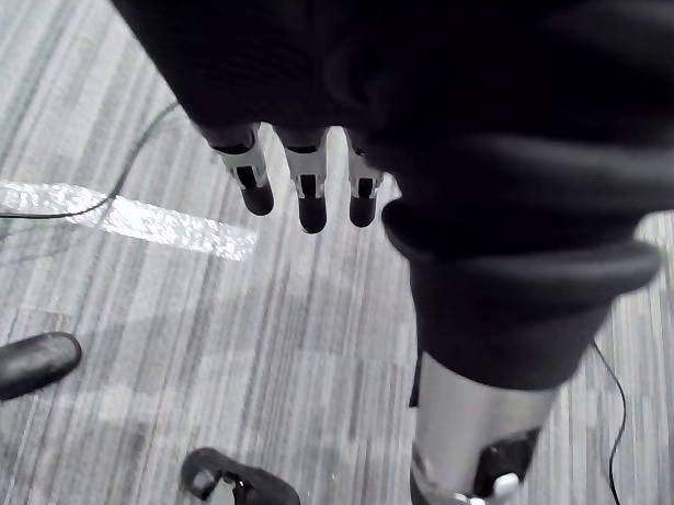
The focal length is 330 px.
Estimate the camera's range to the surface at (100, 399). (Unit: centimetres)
It's about 44.7 centimetres away.
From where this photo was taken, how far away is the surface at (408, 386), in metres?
Approximately 0.573 metres.
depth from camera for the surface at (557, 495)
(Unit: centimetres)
That's 64.2 centimetres.
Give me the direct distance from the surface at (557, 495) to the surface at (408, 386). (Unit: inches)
Estimated: 16.5 inches.
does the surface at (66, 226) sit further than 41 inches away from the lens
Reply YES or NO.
NO
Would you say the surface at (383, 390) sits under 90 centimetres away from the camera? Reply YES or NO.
YES
